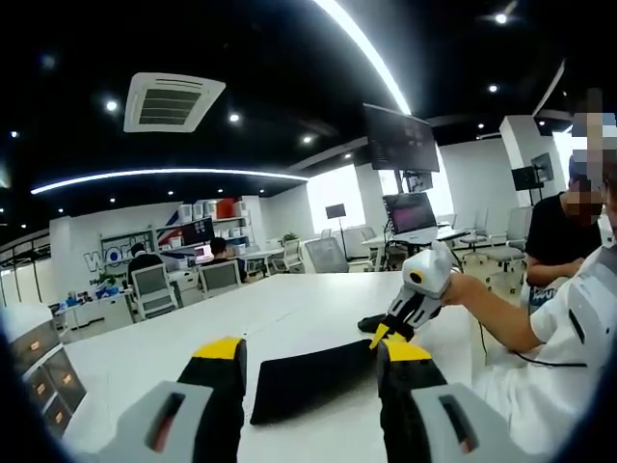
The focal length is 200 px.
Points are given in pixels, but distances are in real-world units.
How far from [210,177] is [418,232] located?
5.013 meters

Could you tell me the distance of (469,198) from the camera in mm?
3408

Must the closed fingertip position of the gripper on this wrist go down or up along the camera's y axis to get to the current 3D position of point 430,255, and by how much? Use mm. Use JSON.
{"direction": "up", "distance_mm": 34}

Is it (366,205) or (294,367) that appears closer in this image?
(294,367)

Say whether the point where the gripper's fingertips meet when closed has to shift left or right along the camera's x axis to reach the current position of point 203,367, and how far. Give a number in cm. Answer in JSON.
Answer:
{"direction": "left", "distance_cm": 4.4}

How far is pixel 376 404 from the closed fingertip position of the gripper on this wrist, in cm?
24.4

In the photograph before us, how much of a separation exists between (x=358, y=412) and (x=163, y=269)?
2.363 metres

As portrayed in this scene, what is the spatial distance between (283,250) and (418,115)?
374.1 cm

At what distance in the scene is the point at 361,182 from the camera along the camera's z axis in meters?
5.141

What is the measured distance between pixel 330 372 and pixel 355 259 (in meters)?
5.159

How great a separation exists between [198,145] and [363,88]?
2.898m

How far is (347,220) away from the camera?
5505 millimetres

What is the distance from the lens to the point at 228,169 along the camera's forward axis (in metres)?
3.758

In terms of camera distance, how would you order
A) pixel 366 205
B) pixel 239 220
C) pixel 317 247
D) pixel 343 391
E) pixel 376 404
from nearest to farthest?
pixel 376 404 < pixel 343 391 < pixel 317 247 < pixel 366 205 < pixel 239 220

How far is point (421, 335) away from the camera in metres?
0.384

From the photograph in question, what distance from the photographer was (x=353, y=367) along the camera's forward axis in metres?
0.342

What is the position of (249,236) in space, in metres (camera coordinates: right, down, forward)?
(-1.880, -0.236, 5.851)

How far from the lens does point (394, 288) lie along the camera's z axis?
727 millimetres

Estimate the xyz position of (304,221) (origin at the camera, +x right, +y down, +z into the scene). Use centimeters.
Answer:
(-24.8, -69.9, 606.5)

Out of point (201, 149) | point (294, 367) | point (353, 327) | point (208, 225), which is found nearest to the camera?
point (294, 367)

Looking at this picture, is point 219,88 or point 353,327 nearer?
point 353,327

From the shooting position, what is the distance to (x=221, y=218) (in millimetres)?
5227

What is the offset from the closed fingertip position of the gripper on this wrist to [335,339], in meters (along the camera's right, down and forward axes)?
(0.059, 0.184, 0.343)

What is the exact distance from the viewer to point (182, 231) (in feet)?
9.024

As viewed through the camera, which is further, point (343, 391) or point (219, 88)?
point (219, 88)

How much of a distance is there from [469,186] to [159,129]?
548.0 centimetres

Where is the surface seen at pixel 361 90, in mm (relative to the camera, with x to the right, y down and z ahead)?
(696, -2212, 2231)
